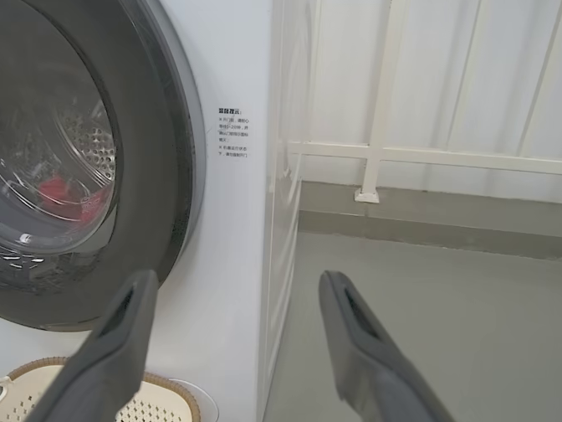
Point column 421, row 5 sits 134.2 cm from the camera.
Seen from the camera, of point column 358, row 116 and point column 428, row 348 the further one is point column 358, row 116.
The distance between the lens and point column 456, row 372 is 81.9 cm.
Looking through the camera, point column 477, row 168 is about 150.3 cm away.
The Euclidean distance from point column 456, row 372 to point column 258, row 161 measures 65.2 cm.
